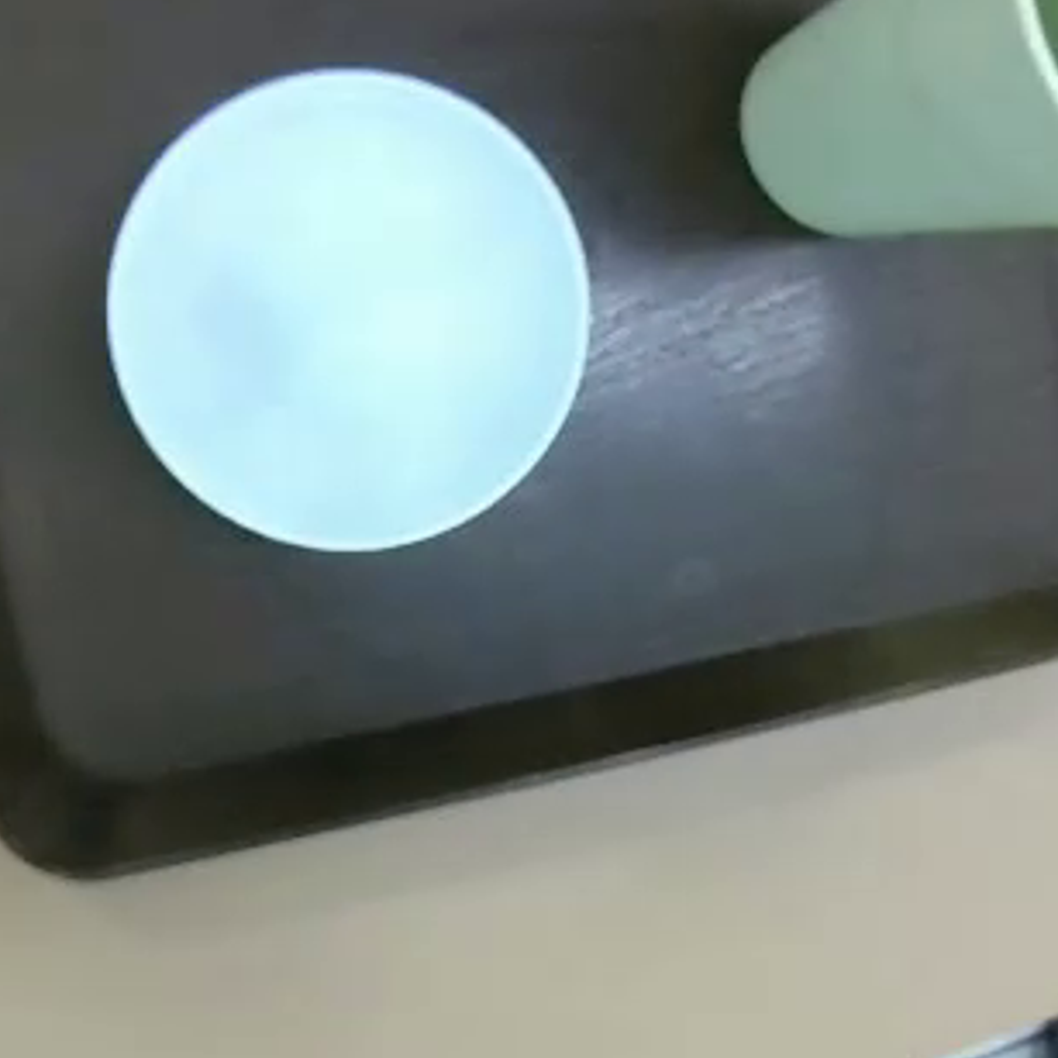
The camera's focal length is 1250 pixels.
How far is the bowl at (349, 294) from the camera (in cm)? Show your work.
True span ≈ 13.1 cm
Edges: (108, 310), (587, 310)
Span in pixels = 587 − 108 = 479 px
Distance = focal length × true span / span in pixels = 1250 × 13.1 / 479 = 34.2 cm
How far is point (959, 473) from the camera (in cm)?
41.9
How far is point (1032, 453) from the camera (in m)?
0.427
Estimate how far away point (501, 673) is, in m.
0.383
